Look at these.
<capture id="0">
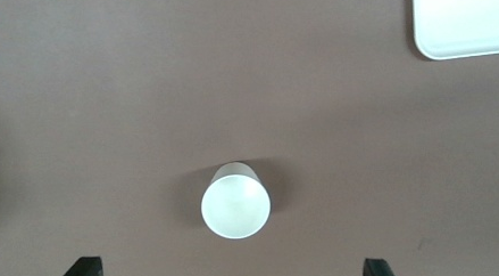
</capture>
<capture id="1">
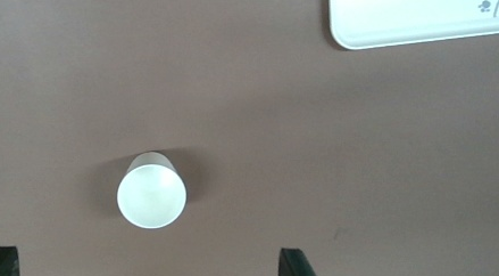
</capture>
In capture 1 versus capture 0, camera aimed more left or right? Right.
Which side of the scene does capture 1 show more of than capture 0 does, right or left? Right.
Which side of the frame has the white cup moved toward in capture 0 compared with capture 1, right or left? Right.
